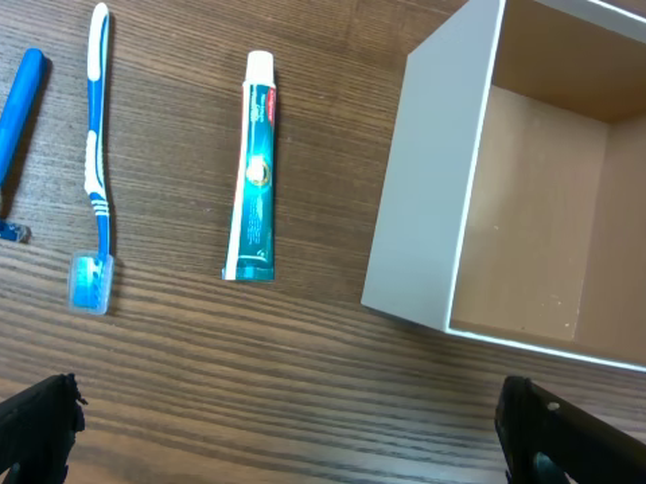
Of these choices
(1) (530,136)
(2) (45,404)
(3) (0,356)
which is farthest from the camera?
(1) (530,136)

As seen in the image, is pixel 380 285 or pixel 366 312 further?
pixel 366 312

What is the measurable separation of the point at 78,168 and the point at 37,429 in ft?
0.721

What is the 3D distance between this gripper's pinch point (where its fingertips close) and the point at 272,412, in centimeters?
21.1

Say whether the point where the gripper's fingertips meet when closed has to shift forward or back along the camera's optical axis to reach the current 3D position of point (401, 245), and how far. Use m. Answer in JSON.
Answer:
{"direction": "forward", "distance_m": 0.170}

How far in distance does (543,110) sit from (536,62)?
0.062 m

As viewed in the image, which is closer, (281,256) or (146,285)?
(146,285)

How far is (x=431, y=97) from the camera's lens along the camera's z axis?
26.7cm

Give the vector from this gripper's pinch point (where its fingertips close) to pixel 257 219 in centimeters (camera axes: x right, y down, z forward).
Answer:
(-3.3, -4.8, 17.9)

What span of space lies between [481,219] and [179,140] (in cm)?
22.3

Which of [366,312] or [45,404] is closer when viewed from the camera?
[45,404]

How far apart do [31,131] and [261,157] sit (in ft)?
0.459

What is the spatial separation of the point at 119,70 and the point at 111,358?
0.592 ft

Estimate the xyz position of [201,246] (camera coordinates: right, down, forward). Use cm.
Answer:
(-7.9, 0.3, 27.7)

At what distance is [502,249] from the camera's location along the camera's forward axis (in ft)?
1.113

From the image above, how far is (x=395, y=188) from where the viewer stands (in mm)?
291

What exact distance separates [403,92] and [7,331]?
0.300m

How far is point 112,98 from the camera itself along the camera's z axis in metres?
0.264

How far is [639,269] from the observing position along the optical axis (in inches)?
12.57

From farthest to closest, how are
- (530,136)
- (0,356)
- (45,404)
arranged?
(530,136), (0,356), (45,404)

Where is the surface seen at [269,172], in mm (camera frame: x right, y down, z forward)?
(-34, -44, 275)

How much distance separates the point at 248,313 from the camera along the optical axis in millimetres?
285

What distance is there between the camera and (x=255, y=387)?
0.286 metres

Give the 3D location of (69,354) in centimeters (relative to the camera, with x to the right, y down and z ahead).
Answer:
(-15.5, 6.9, 25.4)

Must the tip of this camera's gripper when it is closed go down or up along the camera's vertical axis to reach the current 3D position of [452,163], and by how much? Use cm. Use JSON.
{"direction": "up", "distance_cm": 7.4}

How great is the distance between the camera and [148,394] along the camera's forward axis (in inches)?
10.50

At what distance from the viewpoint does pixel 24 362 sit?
0.810 feet
